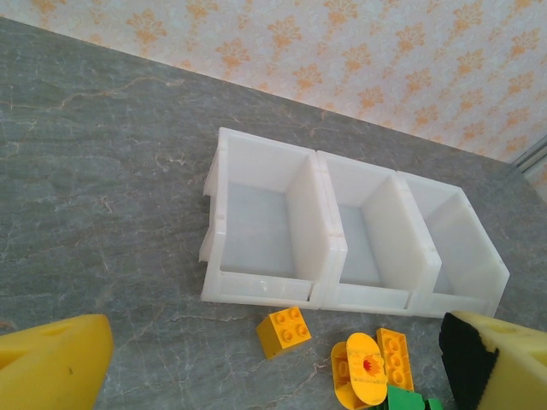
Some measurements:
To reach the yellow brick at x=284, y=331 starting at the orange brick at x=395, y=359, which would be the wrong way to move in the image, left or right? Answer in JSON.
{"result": "right"}

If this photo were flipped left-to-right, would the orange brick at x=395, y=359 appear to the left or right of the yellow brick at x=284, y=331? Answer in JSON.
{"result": "left"}

